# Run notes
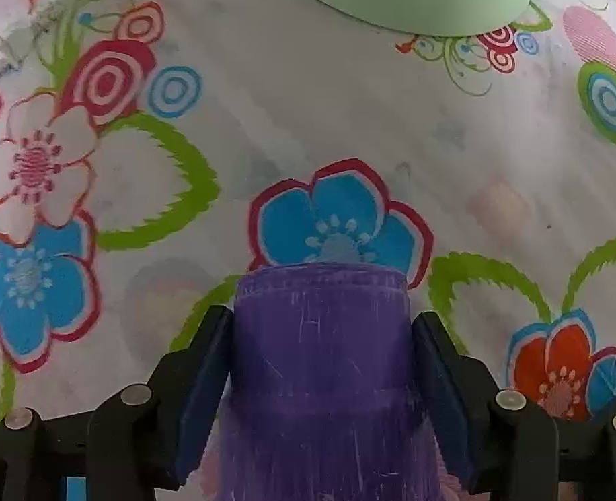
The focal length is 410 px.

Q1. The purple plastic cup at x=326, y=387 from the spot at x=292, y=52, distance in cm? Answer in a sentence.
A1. The 3D distance between the purple plastic cup at x=326, y=387 and the spot at x=292, y=52 comes to 15.1 cm.

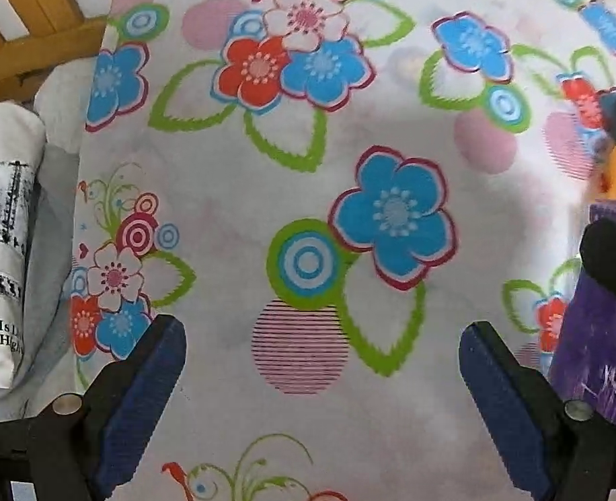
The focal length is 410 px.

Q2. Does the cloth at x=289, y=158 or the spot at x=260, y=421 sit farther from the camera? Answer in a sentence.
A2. From the camera's viewpoint, the farther of the cloth at x=289, y=158 and the spot at x=260, y=421 is the cloth at x=289, y=158.

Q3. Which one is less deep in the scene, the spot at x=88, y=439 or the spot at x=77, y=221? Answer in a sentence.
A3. Between the spot at x=88, y=439 and the spot at x=77, y=221, the one that comes first in depth is the spot at x=88, y=439.

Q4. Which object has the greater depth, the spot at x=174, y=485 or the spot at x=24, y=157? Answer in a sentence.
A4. Between the spot at x=24, y=157 and the spot at x=174, y=485, the one that lies farther from the camera is the spot at x=24, y=157.

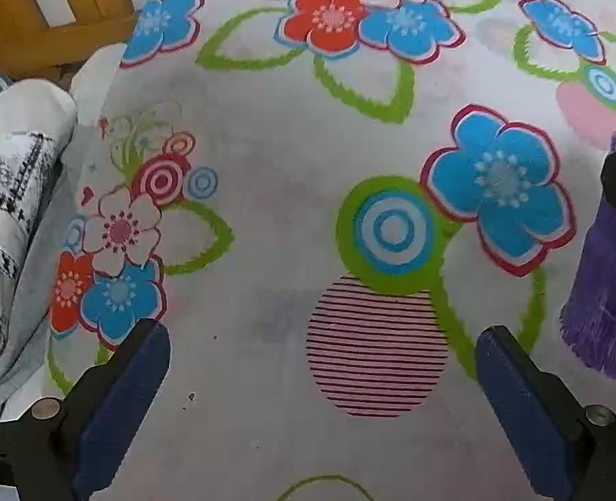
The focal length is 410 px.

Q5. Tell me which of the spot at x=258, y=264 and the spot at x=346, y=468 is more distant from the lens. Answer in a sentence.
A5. Given the spot at x=258, y=264 and the spot at x=346, y=468, the farther one from the lens is the spot at x=258, y=264.

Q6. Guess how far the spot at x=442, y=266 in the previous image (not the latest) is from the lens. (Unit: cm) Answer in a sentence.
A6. In camera coordinates, the spot at x=442, y=266 in the previous image (not the latest) has a depth of 26.1 cm.

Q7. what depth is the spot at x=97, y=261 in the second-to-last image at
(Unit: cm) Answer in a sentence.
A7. The range from the camera to the spot at x=97, y=261 in the second-to-last image is 24.8 cm.

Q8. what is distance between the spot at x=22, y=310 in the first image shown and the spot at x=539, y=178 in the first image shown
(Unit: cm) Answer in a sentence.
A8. The spot at x=539, y=178 in the first image shown lies at a distance from the spot at x=22, y=310 in the first image shown of about 25.1 cm.

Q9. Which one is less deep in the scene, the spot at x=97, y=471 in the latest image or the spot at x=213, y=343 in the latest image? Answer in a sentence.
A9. In the comparison between the spot at x=97, y=471 in the latest image and the spot at x=213, y=343 in the latest image, the closer to the camera is the spot at x=97, y=471 in the latest image.

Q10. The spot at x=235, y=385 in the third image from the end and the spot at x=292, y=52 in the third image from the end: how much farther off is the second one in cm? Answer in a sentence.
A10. Along the depth axis, the spot at x=292, y=52 in the third image from the end lies beyond the spot at x=235, y=385 in the third image from the end by 7.0 cm.

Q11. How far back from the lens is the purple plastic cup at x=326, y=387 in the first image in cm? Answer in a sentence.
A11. The purple plastic cup at x=326, y=387 in the first image lies at roughly 9.9 cm from the camera.

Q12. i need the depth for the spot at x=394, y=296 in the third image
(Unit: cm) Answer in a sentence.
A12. The estimated depth of the spot at x=394, y=296 in the third image from the camera is 17.1 cm.

